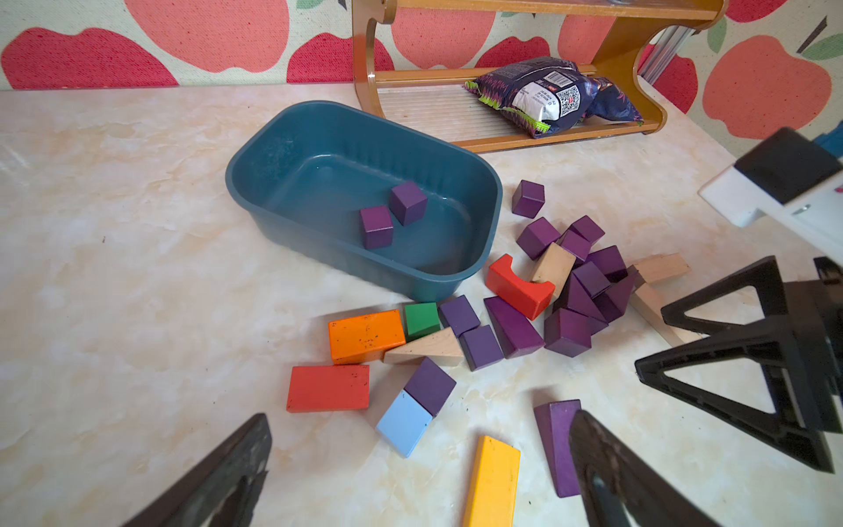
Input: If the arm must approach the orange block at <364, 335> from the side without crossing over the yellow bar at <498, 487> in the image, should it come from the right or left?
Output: Left.
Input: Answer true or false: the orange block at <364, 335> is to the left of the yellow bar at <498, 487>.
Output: True.
